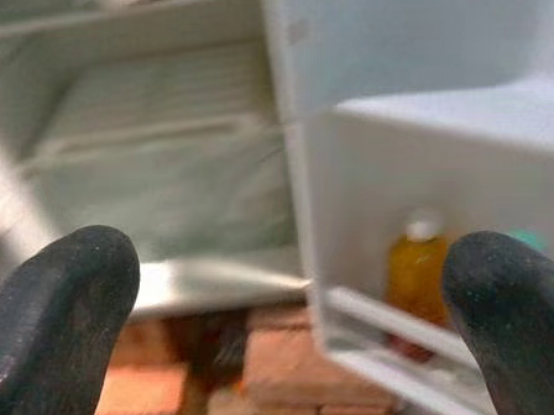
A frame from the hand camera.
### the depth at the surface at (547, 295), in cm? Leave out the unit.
7.3

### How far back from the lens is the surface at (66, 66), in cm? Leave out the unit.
85.8

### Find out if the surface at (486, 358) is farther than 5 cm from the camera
yes

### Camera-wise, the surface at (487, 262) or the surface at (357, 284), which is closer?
surface at (487, 262)

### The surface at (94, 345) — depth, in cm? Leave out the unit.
8.1

